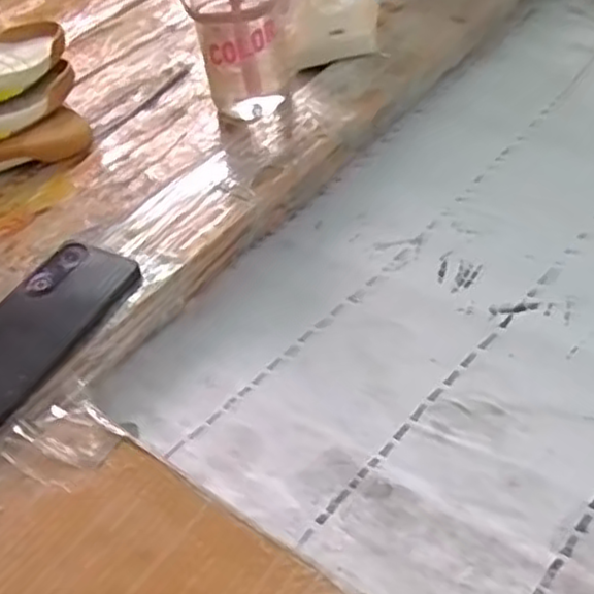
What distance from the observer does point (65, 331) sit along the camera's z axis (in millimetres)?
544

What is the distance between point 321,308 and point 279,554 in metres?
0.237

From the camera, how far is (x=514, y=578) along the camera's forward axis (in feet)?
1.393

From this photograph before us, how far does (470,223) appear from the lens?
2.185 ft

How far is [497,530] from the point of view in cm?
44.8

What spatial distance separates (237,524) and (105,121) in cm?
50.4

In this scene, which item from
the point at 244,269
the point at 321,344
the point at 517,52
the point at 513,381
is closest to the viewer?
the point at 513,381

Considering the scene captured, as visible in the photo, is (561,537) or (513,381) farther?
(513,381)

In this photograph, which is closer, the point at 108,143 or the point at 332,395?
the point at 332,395

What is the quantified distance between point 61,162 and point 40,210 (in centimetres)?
7.1

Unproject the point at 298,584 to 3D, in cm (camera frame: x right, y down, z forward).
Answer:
(0.1, 15.6, 40.5)

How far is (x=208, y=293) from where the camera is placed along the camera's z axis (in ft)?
2.180

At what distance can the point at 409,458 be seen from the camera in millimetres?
495

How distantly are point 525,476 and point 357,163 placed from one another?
39.8cm

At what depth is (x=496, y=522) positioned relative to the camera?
45.2 cm

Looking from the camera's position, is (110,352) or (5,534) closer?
(5,534)

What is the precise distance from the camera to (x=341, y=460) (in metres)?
0.501

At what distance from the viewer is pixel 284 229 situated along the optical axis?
69.6 cm

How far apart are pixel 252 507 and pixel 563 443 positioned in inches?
8.17

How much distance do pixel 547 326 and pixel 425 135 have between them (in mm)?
299

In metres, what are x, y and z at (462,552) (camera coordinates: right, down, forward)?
(0.098, 0.152, 0.441)

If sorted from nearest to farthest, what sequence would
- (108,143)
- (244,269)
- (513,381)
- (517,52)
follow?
(513,381)
(244,269)
(108,143)
(517,52)

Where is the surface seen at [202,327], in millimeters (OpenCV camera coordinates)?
(-78, 25, 617)
